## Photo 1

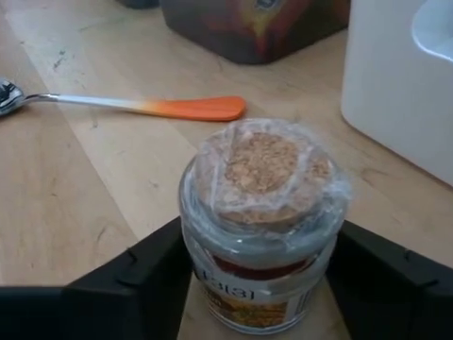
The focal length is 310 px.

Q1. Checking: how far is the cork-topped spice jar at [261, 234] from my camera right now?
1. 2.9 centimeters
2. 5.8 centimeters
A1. 2

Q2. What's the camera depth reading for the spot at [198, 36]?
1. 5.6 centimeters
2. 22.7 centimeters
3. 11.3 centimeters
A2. 2

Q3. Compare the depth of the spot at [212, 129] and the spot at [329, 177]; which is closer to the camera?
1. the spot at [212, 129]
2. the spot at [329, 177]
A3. 2

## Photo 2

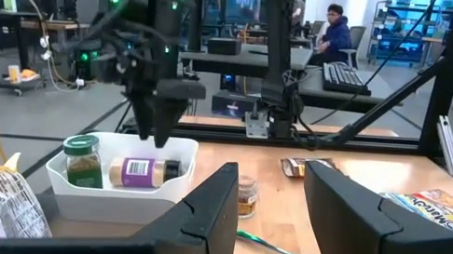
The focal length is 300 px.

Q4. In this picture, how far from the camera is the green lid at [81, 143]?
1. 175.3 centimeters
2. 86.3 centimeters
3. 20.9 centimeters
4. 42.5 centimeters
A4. 4

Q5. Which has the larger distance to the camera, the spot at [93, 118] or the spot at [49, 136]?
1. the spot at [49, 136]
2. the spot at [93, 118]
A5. 2

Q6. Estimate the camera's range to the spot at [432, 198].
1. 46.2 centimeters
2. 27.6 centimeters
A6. 1

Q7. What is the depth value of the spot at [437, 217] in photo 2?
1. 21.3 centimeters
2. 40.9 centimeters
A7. 2

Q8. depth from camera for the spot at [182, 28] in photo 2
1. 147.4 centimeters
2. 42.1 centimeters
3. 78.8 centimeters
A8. 2

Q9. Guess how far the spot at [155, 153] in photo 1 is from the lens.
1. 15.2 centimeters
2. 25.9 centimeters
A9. 1

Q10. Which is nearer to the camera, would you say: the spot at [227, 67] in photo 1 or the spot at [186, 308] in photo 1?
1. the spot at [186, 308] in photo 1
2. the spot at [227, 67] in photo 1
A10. 1

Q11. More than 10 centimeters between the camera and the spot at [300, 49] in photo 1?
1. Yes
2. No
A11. 1

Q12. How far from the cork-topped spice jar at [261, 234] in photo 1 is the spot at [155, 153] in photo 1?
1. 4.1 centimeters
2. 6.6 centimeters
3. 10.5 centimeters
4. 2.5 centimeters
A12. 3

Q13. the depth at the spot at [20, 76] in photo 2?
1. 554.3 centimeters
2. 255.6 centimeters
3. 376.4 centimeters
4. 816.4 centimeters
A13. 3

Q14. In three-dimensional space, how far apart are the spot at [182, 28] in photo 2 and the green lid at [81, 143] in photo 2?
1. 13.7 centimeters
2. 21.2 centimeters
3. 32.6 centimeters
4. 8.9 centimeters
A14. 2

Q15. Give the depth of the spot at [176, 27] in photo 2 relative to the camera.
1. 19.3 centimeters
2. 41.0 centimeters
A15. 2

